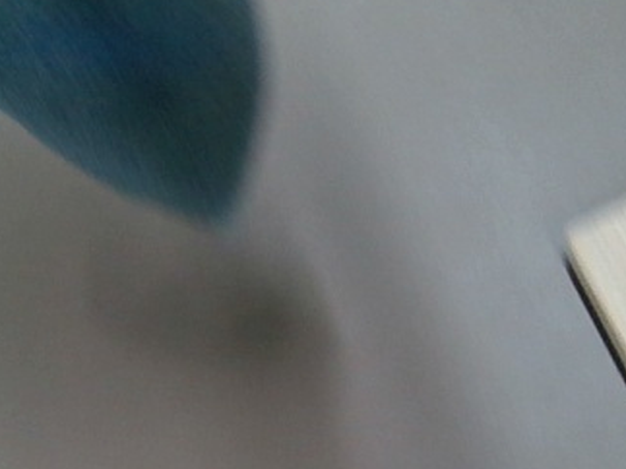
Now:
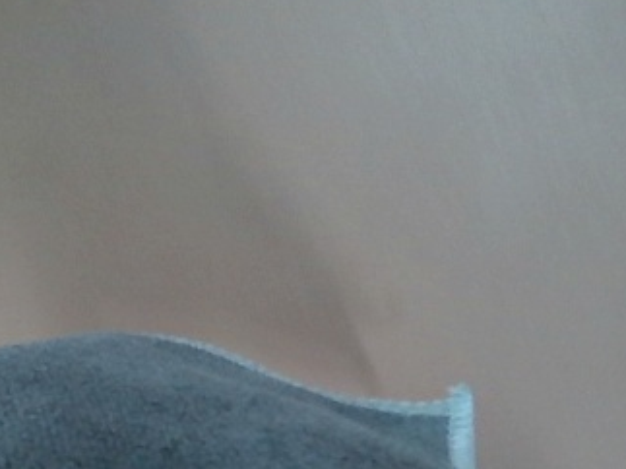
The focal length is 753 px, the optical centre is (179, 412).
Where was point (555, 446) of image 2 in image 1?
out of view
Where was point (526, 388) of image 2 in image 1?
out of view
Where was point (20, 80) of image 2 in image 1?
out of view
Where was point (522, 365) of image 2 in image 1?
out of view
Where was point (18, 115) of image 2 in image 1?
out of view
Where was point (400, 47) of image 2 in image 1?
out of view
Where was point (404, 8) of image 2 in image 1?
out of view
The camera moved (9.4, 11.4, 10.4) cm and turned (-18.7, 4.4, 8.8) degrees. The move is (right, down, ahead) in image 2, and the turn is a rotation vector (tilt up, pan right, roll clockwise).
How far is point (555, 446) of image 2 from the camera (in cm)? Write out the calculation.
Match in image 1: out of view, so can't triangulate
Depth ≈ 22.9 cm
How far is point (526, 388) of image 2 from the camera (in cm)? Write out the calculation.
Match in image 1: out of view, so can't triangulate
Depth ≈ 22.9 cm
